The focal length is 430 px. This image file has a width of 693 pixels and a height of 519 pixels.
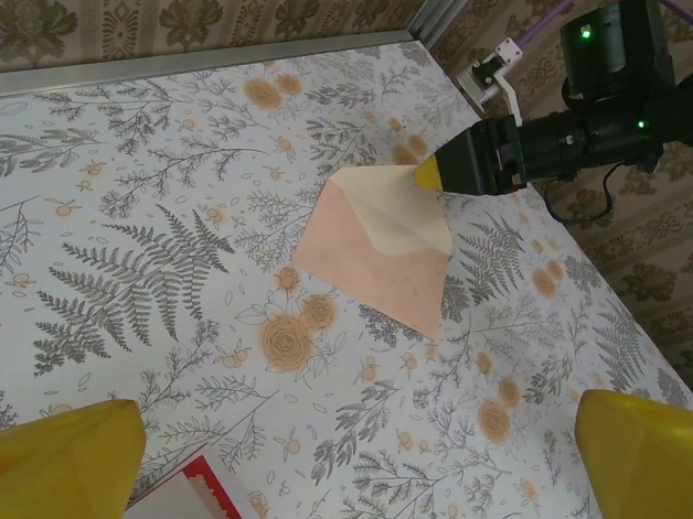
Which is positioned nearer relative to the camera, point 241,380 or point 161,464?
point 161,464

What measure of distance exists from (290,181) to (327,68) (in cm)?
19.3

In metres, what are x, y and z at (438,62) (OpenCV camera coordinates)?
(0.158, -0.339, 0.733)

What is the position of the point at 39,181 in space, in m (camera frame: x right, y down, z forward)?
(-0.221, -0.056, 0.306)

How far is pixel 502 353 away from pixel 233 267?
0.30 m

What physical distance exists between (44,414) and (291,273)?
0.644 feet

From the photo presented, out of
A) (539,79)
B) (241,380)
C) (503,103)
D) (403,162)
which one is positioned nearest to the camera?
(241,380)

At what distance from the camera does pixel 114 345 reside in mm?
284

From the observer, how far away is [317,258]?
1.295 feet

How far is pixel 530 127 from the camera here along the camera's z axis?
1.244ft

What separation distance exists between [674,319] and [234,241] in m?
0.66

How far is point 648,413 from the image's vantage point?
7.7 centimetres

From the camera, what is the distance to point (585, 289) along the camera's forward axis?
58.9cm

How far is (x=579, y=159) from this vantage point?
367 millimetres

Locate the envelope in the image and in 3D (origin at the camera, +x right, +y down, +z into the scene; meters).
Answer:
(373,248), at (0.027, -0.011, 0.433)

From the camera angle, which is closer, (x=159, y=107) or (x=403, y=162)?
(x=159, y=107)

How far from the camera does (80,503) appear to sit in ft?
0.25

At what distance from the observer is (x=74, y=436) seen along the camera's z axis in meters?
0.07
